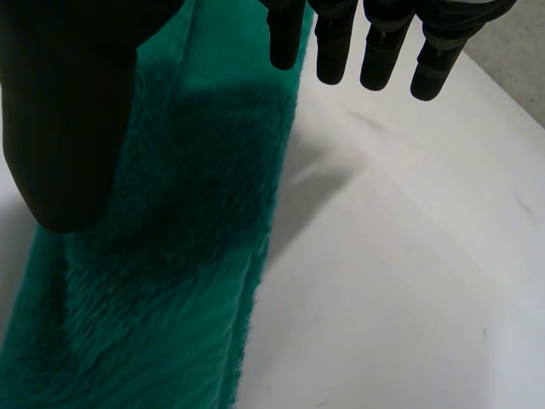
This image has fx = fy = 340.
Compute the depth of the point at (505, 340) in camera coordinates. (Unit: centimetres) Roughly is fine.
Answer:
From the viewpoint of this photo, the point at (505, 340) is 22 cm away.
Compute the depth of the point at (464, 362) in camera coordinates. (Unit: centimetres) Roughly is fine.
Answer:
From the viewpoint of this photo, the point at (464, 362) is 19 cm away.
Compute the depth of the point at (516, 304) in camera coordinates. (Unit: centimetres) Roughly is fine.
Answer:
From the viewpoint of this photo, the point at (516, 304) is 25 cm away.
